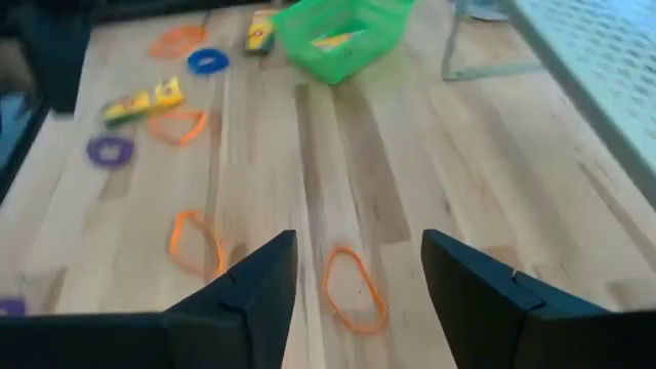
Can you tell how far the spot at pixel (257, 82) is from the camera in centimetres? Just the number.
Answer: 42.5
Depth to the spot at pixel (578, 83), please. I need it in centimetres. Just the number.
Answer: 19.5
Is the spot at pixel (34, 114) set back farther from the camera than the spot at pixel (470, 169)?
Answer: yes
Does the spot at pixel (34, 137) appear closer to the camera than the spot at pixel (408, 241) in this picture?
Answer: no
